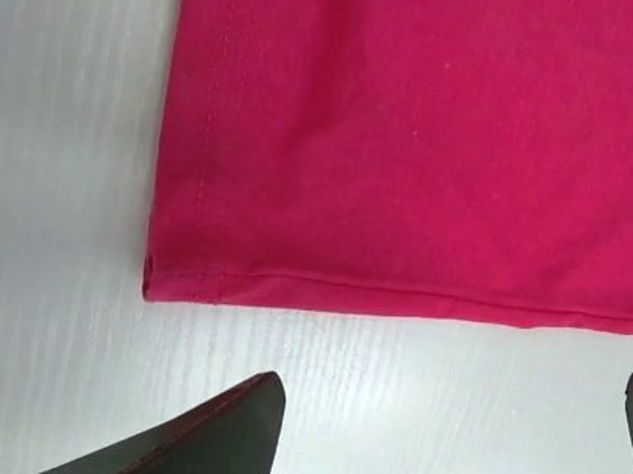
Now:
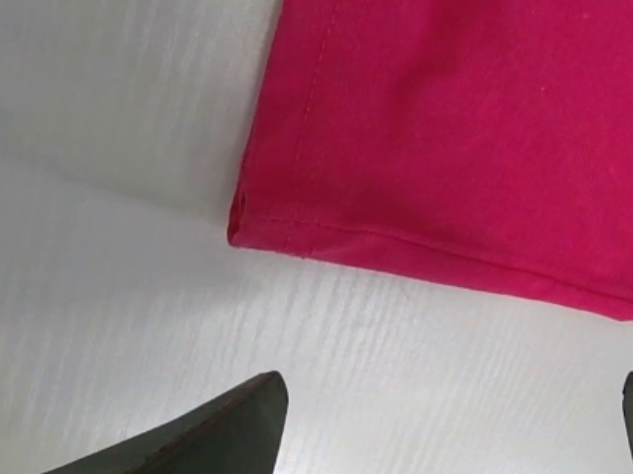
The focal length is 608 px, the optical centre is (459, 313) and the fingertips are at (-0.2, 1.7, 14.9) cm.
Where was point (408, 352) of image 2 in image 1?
[330, 379]
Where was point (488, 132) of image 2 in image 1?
[373, 175]
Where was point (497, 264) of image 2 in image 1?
[401, 291]
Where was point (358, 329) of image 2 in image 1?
[280, 363]
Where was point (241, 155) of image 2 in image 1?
[145, 221]
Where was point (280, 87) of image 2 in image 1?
[174, 158]
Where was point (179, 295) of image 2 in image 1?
[106, 352]
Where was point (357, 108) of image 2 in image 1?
[248, 169]
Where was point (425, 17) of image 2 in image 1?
[298, 84]
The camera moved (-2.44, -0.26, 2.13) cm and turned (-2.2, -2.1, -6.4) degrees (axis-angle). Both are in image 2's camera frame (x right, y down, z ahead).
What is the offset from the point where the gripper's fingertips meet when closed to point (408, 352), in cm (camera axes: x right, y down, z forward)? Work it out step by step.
Match in image 1: (330, 379)
Lens distortion: small
Without the rotation = (330, 379) rotated by (2.2, 2.1, 6.4) degrees = (348, 342)
Shift in x = 348 − 408 = -60 px
Pixels from centre = 348 − 459 = -111 px
Depth = (focal length × move right − pixels from centre × move ahead) / shift = (608 × (-2.44) − (-111) × 2.13) / (-60) = (-1483.52 − (-236.43)) / (-60) = -1247.09 / (-60) = 20.8 cm
Right of the camera = (x − centre x) × depth / focal length = (408 − 459) × 20.8 / 608 = -1.7 cm
Down from the camera = (y − centre y) × depth / focal length = (352 − 313) × 20.8 / 608 = 1.3 cm
From the fingertips = (right, down, depth) − fingertips = (-1.7, 1.3, 20.8) − (-0.2, 1.7, 14.9) = (-1.5, -0.4, 5.9) cm
Is that point where the fingertips would close? no
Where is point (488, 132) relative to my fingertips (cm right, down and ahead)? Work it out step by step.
Match in image 1: (373, 175)
Lens distortion: small
Without the rotation = (373, 175) rotated by (2.2, 2.1, 6.4) degrees = (412, 143)
Shift in x = 412 − 488 = -76 px
Pixels from centre = 412 − 459 = -47 px
Depth = (focal length × move right − pixels from centre × move ahead) / shift = (608 × (-2.44) − (-47) × 2.13) / (-76) = (-1483.52 − (-100.11)) / (-76) = -1383.41 / (-76) = 18.2 cm
Right of the camera = (x − centre x) × depth / focal length = (488 − 459) × 18.2 / 608 = 0.9 cm
Down from the camera = (y − centre y) × depth / focal length = (132 − 313) × 18.2 / 608 = -5.4 cm
From the fingertips = (right, down, depth) − fingertips = (0.9, -5.4, 18.2) − (-0.2, 1.7, 14.9) = (1.1, -7.1, 3.3) cm
Is that point where the fingertips would close? no
